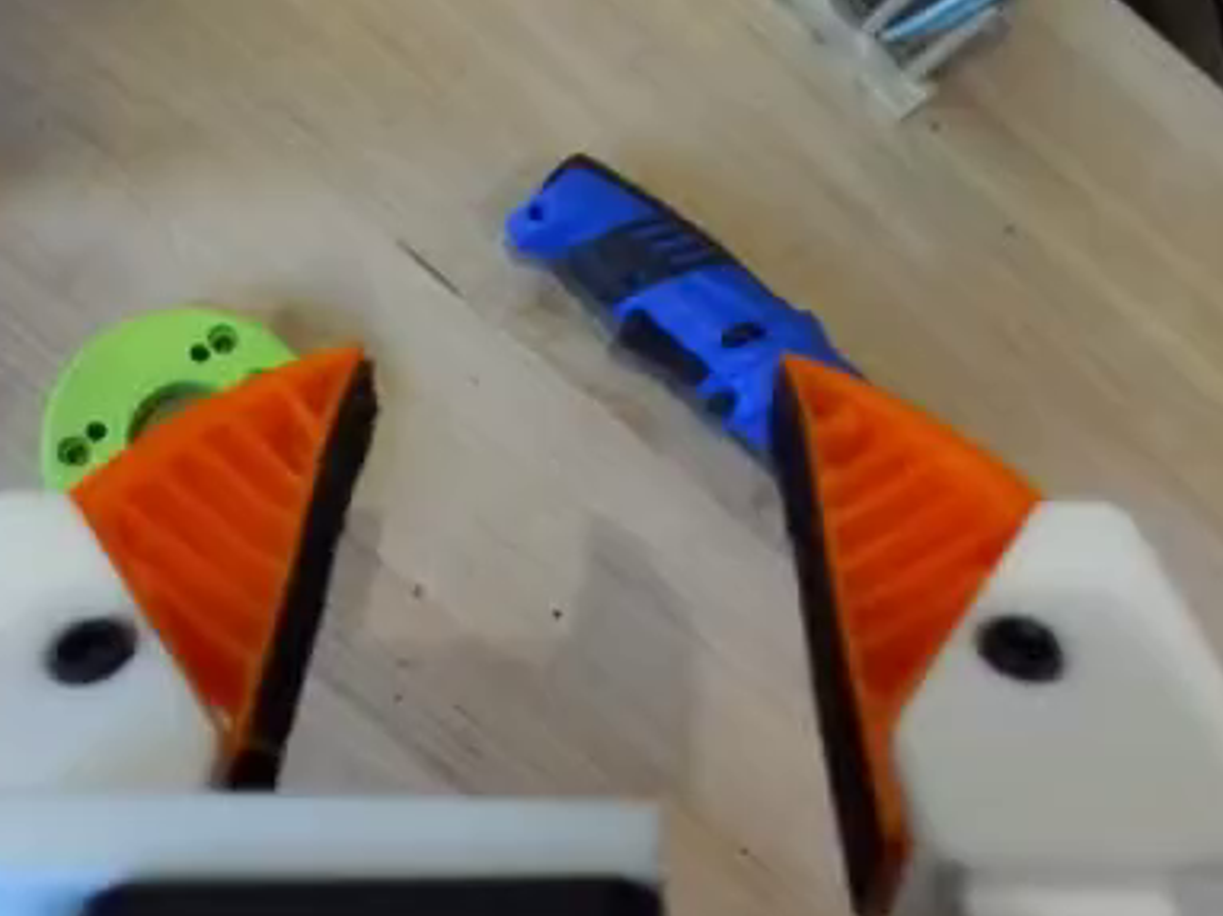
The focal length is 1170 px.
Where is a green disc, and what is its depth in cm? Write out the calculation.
Pixel: (174, 355)
Edges: (42, 434), (242, 320)
Span in pixels = √((242 - 42)² + (434 - 320)²) = 230 px
Actual span ≈ 7.1 cm
Distance = focal length × actual span / span in pixels = 1170 × 7.1 / 230 = 36.1 cm
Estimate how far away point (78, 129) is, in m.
0.41
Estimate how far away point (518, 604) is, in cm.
40.5
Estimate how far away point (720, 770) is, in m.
0.41
